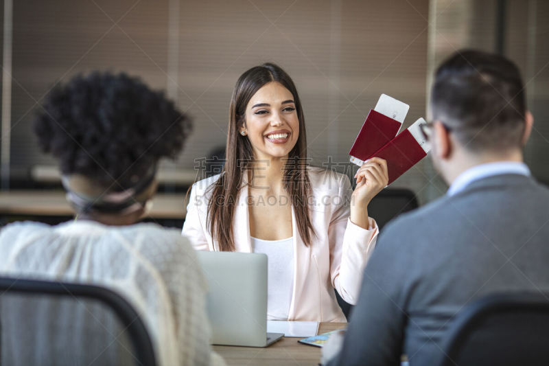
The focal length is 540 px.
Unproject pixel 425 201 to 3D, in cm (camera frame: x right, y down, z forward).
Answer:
(136, 17, 485)

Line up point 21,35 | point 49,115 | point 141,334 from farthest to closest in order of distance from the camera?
point 21,35 > point 49,115 > point 141,334

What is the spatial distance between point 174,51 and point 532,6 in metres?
3.13

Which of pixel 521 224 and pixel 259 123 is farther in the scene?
pixel 259 123

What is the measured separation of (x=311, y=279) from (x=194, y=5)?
3422 millimetres

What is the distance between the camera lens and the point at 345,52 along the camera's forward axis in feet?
15.9

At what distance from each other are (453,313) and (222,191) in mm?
1464

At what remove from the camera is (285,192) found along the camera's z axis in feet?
7.37

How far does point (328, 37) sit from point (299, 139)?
273 centimetres

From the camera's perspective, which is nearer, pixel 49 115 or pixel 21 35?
pixel 49 115

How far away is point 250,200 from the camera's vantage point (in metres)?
2.25

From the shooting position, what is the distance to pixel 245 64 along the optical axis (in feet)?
15.8

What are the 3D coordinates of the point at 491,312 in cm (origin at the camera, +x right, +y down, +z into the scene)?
(30, 18, 76)

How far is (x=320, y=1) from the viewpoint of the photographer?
482 centimetres

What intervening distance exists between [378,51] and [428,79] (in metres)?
0.52

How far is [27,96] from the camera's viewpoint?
480 cm

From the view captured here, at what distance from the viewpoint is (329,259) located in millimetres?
2164

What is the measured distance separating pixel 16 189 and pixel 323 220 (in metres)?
3.60

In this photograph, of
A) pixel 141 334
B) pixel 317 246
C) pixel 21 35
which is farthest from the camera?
pixel 21 35

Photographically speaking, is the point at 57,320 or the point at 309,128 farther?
the point at 309,128

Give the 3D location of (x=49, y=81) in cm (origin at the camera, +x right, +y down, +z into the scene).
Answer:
(-201, -91, 482)

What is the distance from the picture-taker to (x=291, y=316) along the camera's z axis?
80.0 inches

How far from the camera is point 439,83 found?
3.28 feet
